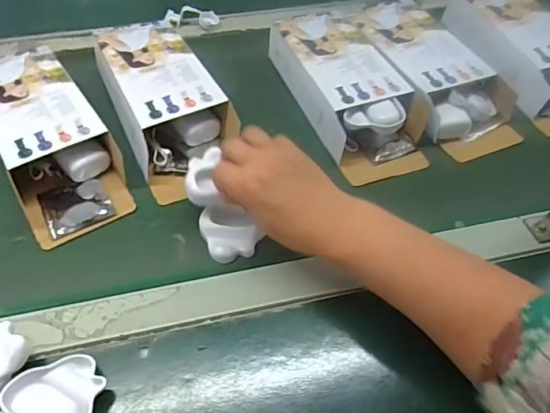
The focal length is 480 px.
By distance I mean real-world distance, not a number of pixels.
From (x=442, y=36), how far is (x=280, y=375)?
1.400ft

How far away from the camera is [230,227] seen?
445mm

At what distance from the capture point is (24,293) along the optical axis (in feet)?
1.35

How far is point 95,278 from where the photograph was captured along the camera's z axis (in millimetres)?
421

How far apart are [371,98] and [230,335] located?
0.911ft

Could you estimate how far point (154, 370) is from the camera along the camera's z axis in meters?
0.37

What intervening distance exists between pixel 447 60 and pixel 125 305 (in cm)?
42.2

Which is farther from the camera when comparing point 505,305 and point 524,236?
point 524,236

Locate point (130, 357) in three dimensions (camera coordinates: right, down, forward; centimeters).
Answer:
(-11.3, 11.8, 37.5)

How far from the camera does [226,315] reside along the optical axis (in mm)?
398

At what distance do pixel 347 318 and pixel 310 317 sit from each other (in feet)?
0.10

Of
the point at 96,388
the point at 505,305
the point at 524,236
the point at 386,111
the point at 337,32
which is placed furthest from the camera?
the point at 337,32

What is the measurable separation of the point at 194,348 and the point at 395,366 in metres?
0.16

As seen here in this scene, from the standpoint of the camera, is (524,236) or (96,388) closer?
(96,388)

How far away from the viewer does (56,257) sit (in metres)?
0.44

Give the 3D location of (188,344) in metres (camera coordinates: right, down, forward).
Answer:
(-0.069, 0.110, 0.382)

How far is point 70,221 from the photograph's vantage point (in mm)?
457

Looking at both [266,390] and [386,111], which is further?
[386,111]

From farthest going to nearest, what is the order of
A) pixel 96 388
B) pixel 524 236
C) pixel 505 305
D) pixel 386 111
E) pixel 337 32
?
pixel 337 32, pixel 386 111, pixel 524 236, pixel 96 388, pixel 505 305

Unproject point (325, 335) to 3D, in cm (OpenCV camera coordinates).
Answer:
(4.1, 10.4, 38.7)

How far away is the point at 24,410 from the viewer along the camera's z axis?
0.33m

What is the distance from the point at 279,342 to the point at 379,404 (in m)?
0.09

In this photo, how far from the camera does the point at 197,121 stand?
508 millimetres
